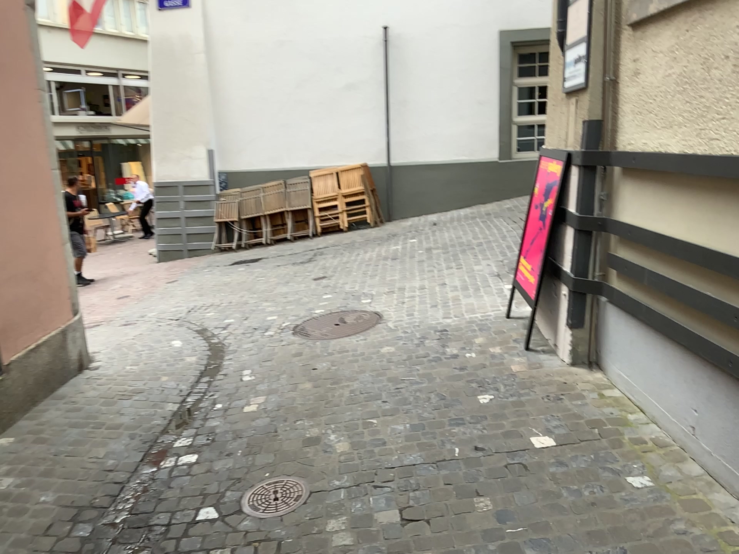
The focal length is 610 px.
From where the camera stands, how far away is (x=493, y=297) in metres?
4.80

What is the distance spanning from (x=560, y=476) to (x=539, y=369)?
3.35ft

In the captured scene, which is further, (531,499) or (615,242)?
(615,242)

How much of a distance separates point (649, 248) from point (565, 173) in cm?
79

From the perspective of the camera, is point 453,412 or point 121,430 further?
point 121,430

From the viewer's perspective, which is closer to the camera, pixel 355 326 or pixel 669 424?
pixel 669 424

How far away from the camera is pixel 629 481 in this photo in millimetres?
2422

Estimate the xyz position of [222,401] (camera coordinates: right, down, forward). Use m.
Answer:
(-0.84, 0.74, 3.67)

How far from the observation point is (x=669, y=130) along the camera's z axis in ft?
8.38

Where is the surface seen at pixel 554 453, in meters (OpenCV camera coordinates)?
(0.83, 0.77, 2.68)

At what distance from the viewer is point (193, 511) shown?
8.56 feet

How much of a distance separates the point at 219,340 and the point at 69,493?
6.94 feet

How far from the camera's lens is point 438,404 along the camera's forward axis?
3264 mm

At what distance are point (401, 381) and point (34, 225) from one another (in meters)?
2.51

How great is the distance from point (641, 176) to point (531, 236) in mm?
1096

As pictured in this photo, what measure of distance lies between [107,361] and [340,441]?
2273 millimetres

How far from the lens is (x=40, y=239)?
3.94m

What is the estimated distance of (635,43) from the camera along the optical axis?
110 inches

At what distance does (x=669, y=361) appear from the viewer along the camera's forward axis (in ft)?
8.54

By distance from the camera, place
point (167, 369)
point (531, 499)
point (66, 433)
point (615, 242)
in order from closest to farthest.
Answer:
point (531, 499), point (615, 242), point (66, 433), point (167, 369)

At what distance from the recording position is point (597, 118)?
3248 mm

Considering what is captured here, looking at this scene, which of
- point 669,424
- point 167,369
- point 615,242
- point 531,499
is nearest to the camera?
point 531,499

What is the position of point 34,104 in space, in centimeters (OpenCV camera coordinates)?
(-210, -111, 393)
